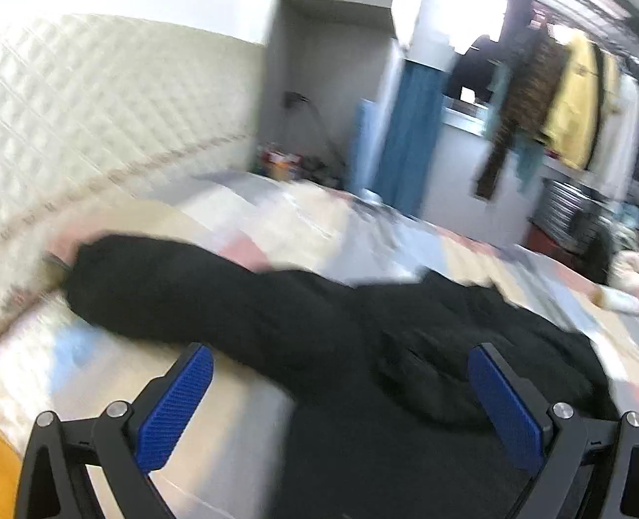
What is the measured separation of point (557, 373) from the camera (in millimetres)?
292

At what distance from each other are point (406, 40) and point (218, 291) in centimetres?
168.1

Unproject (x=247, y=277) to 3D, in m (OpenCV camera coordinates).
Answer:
(-0.090, 0.023, 0.373)

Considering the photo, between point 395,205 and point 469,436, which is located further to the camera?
point 395,205

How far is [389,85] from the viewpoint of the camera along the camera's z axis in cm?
137.0

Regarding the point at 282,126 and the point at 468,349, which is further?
the point at 282,126

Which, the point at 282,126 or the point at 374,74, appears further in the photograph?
the point at 282,126

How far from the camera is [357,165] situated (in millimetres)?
1049

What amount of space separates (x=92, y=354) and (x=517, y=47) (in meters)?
1.686

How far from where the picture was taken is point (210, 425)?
0.282 meters

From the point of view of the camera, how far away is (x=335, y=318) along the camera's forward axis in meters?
0.390

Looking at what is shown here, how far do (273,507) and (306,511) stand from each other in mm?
30

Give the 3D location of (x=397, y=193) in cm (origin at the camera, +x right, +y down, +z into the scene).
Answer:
(53.8, -46.4, 204.3)

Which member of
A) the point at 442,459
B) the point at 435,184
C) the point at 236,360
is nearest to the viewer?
the point at 442,459

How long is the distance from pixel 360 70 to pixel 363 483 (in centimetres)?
141.4

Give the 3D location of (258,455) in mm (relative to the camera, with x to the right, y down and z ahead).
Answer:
(-66, 202, 263)

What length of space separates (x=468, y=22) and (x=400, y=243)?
1771mm

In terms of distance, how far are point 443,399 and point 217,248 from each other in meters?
0.414

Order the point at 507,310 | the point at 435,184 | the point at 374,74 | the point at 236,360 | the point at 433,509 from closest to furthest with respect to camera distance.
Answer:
the point at 433,509, the point at 236,360, the point at 507,310, the point at 374,74, the point at 435,184

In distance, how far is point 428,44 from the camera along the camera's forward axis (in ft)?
4.886

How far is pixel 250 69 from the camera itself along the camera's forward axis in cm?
83.9

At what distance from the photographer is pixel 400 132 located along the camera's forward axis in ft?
6.036

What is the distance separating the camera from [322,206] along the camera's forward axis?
0.826m
